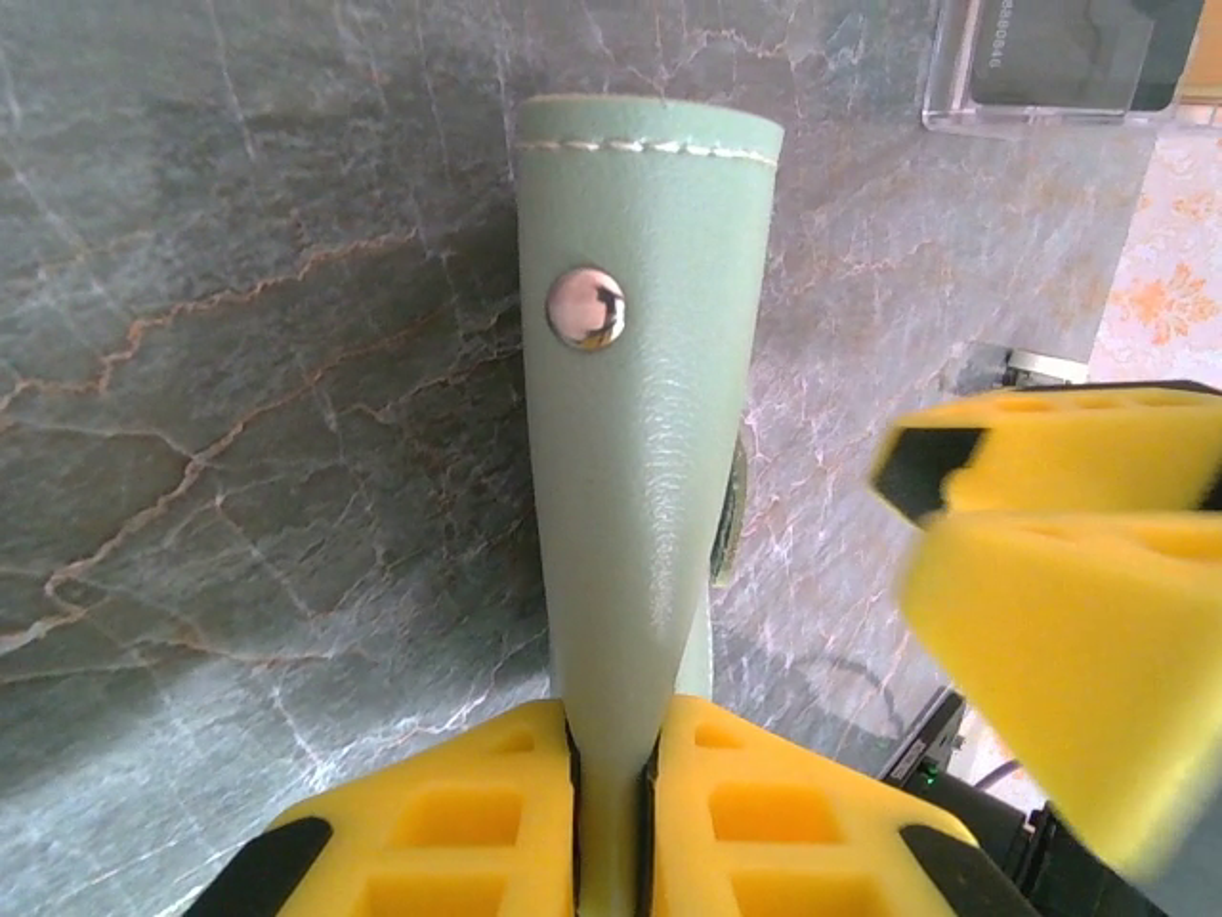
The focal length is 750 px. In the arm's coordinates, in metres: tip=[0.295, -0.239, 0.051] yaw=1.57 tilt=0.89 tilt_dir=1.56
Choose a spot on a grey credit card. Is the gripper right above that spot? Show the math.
Grey credit card: pixel (1110, 56)
Going straight down, the gripper lands at: (414, 615)
Offset right in the picture ≈ 0.205 m
Offset up in the picture ≈ 0.078 m
Picture right, in the arm's axes = (cos(yaw), sin(yaw)) = (cos(1.57), sin(1.57)) = (0.001, 1.000)
Picture up, in the arm's axes = (-sin(yaw), cos(yaw)) = (-1.000, 0.001)
Move = offset right * picture right + offset up * picture up = 0.205 * (0.001, 1.000) + 0.078 * (-1.000, 0.001) = (-0.078, 0.205) m
Target = tip + move = (0.295, -0.239) + (-0.078, 0.205) = (0.217, -0.034) m
Length of the move = sqrt((-0.078)^2 + 0.205^2) = 0.219 m
Lined up (within 0.02 m)? 0.219 >= 0.02, so no
